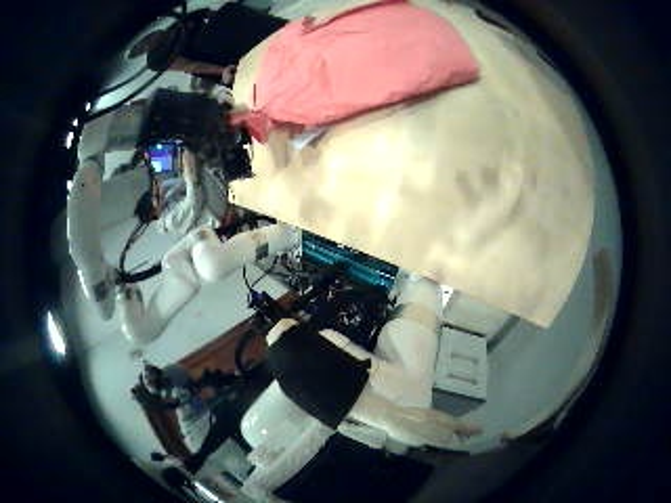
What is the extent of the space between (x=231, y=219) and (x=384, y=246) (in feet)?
5.11

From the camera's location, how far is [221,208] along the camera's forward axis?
4.200 feet

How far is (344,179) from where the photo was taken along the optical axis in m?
0.33

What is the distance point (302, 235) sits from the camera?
20.87 inches

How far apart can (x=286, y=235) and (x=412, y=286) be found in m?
0.39

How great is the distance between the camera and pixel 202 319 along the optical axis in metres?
1.31

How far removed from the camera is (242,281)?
6.416ft

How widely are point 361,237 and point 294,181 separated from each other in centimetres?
24.5

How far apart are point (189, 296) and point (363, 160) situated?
1.666ft

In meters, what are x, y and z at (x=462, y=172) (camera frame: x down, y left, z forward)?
(-0.123, -0.217, 0.195)

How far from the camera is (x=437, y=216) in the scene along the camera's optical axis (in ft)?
0.81

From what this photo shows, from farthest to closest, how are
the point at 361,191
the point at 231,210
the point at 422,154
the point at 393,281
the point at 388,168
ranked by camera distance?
the point at 231,210 > the point at 393,281 > the point at 361,191 > the point at 388,168 > the point at 422,154

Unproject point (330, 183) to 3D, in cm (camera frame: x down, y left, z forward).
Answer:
(-14.9, 0.0, 35.4)

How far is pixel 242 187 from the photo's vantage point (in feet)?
1.98

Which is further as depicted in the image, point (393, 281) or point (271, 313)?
point (393, 281)

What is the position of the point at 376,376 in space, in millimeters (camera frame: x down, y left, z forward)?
(139, -50, 136)

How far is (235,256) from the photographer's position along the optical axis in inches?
14.72

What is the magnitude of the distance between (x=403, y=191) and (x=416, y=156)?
69mm

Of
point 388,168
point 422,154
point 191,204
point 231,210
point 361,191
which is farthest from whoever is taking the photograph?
point 231,210

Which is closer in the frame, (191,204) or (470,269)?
(470,269)

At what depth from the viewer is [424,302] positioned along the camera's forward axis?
0.787ft

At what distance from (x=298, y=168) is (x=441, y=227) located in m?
0.36

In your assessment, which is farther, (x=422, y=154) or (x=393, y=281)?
(x=393, y=281)
